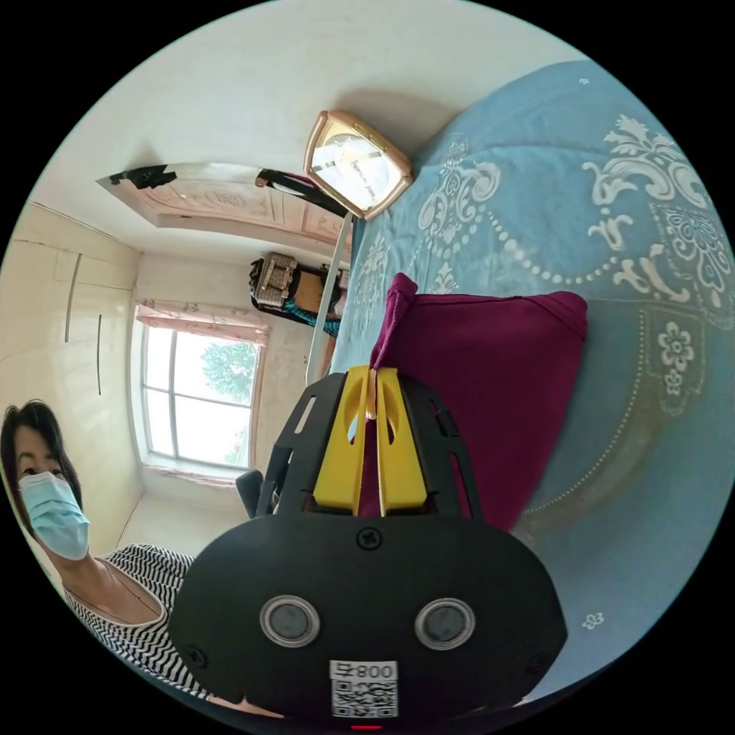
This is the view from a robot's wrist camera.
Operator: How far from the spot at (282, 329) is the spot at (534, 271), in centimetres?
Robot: approximately 395.3 cm
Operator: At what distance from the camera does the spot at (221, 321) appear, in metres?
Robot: approximately 3.247 m
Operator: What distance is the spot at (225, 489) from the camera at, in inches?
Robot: approximately 145.4 in
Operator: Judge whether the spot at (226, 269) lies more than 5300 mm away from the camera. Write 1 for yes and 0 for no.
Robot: 0
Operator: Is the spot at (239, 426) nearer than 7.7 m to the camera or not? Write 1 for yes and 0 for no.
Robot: 1
